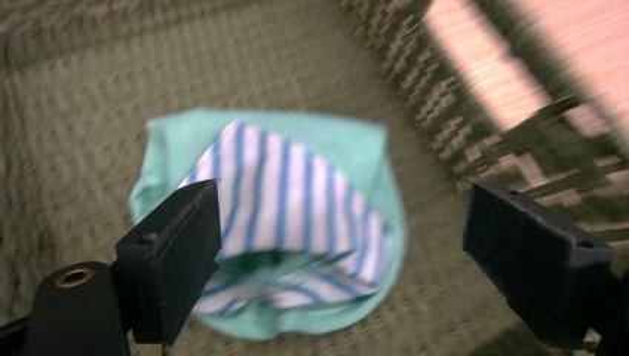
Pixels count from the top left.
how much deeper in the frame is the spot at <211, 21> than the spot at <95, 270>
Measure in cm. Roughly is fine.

20 centimeters

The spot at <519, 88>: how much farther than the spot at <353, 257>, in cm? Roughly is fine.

9 centimeters

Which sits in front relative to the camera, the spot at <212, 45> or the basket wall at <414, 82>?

The basket wall at <414, 82>

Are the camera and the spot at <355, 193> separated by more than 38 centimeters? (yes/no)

No

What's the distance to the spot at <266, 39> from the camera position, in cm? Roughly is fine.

26 centimeters

